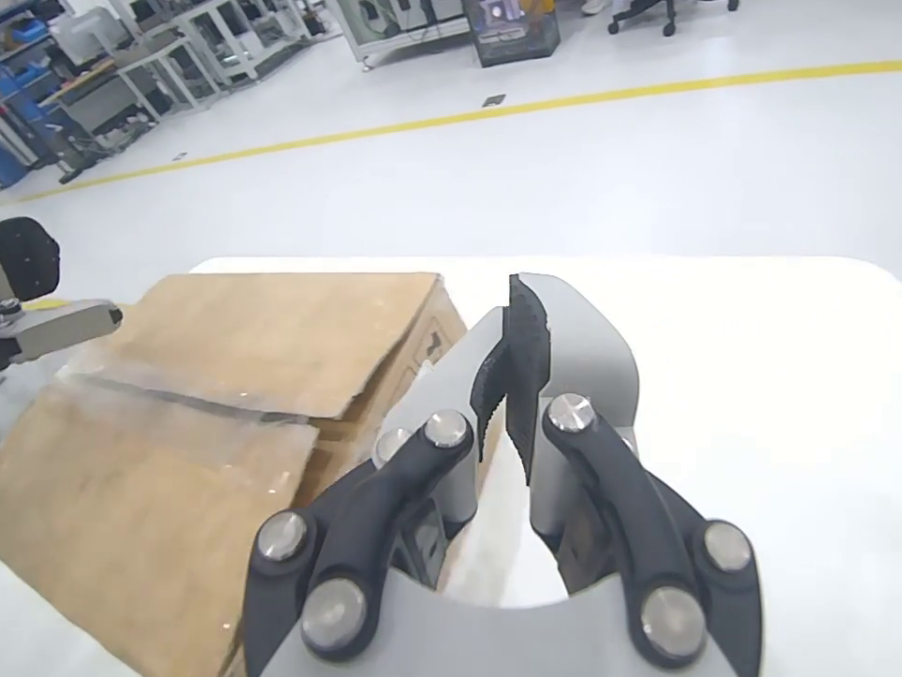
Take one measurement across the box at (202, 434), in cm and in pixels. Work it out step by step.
Actual size: about 23.5 cm
Edges: (85, 630), (298, 274)
Size in the image = sqrt((298 - 85)^2 + (630 - 274)^2) = 415 px
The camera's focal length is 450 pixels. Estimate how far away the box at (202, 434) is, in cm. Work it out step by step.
Distance = focal length * actual size / size in the image = 450 * 23.5 / 415 = 25.5 cm
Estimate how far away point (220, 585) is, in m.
0.195
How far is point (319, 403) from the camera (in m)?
0.234
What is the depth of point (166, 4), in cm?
387.4
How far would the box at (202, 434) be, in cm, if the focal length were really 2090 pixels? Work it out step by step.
Distance = focal length * actual size / size in the image = 2090 * 23.5 / 415 = 118.3 cm
